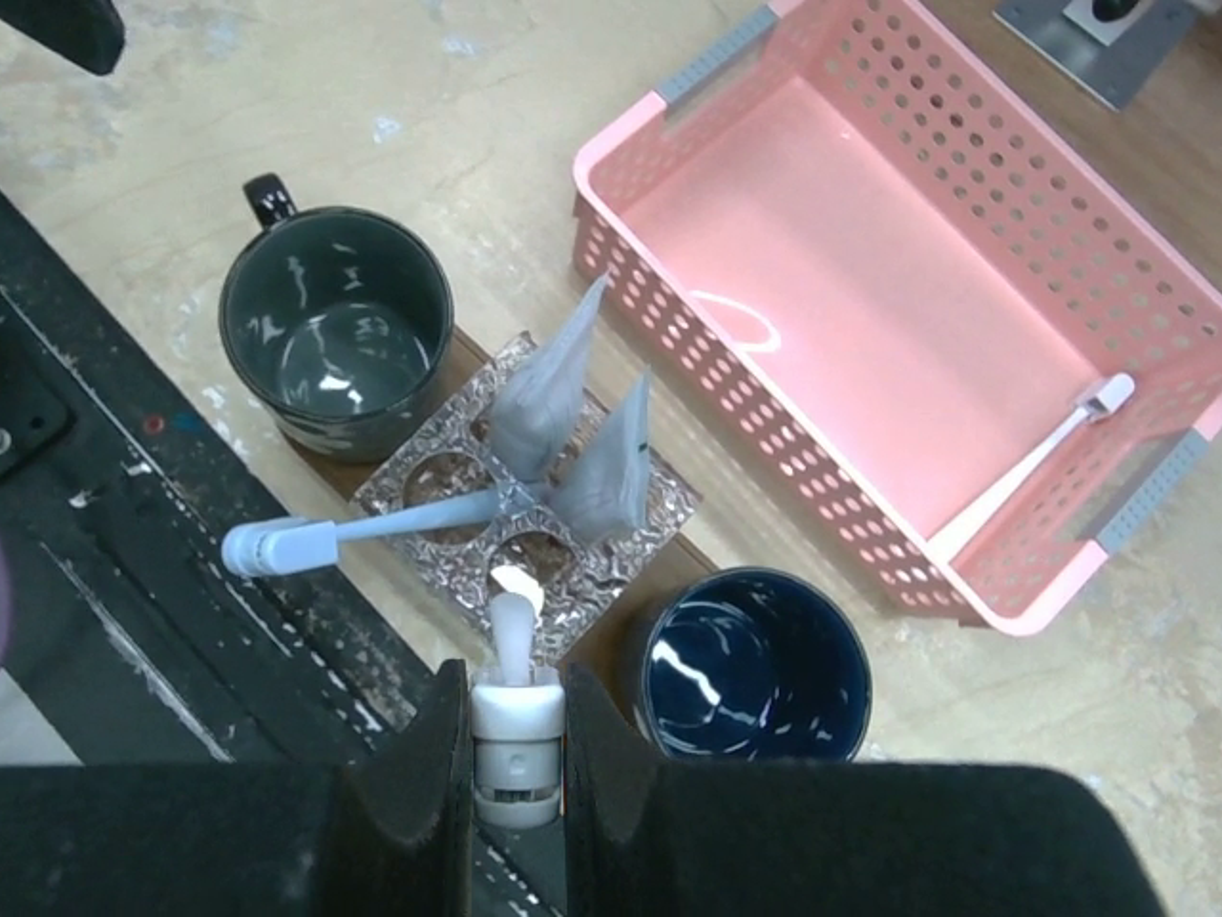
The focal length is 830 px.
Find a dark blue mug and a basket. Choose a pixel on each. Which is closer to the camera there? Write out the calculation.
Dark blue mug: pixel (743, 660), depth ~ 39.0 cm
Basket: pixel (888, 276), depth ~ 47.6 cm
Compare the depths: 39.0 < 47.6
Answer: dark blue mug
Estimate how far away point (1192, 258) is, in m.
0.486
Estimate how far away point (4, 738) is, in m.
0.379
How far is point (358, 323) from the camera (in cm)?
40.2
